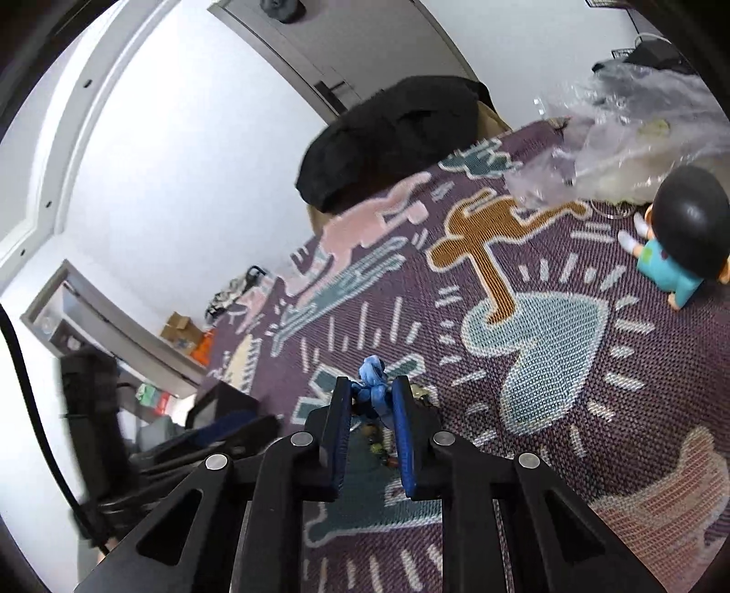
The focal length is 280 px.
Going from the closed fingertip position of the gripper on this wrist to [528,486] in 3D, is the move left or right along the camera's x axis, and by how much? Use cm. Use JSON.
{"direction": "right", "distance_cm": 3.8}

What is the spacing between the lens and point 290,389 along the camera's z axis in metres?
0.302

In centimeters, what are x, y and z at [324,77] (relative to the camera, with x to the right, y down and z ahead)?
(-24.0, -126.6, 109.3)

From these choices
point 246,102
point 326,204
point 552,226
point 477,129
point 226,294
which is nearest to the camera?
point 552,226

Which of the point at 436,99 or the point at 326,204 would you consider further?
the point at 326,204

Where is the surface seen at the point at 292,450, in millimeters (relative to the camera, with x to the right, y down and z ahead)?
(-22, 38, 70)

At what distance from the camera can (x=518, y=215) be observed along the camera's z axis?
0.790ft

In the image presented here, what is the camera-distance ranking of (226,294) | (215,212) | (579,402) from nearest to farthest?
1. (579,402)
2. (215,212)
3. (226,294)

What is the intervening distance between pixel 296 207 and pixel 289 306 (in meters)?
1.426

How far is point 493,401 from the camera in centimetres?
16.1

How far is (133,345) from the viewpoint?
2.101 m

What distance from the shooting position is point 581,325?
0.147 meters

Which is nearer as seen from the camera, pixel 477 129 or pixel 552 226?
pixel 552 226

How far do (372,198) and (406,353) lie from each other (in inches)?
11.65

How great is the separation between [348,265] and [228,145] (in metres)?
1.550

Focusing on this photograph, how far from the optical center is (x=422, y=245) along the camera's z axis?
311mm

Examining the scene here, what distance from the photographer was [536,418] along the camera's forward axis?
136 millimetres

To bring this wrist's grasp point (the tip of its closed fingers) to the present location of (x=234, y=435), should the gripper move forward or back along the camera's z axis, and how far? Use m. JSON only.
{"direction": "forward", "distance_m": 0.021}

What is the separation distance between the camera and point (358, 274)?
35.9 cm

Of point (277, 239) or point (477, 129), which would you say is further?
point (277, 239)

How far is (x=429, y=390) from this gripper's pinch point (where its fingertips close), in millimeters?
82

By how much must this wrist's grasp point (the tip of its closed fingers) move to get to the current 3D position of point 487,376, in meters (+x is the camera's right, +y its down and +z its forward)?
(0.078, 0.006, 0.046)

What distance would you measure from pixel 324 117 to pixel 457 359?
1.579 metres

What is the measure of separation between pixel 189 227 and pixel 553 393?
7.105ft

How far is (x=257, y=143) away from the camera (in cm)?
133.9

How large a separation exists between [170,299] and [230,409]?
2.426m

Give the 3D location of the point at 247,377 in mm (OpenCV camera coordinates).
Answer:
(-181, 94, 386)
